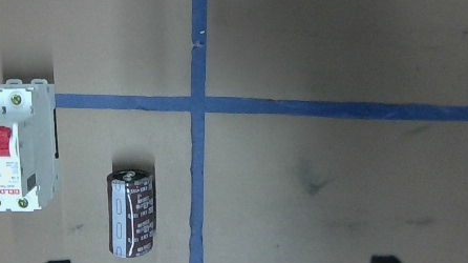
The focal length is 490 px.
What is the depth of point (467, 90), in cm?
31.9
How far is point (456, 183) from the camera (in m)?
0.33
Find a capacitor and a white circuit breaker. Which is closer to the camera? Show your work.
Capacitor: at (130, 187), depth ≈ 31.5 cm
White circuit breaker: at (6, 144), depth ≈ 27.7 cm
Compare the depths: 27.7 < 31.5
Closer: white circuit breaker
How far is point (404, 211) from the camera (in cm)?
33.3
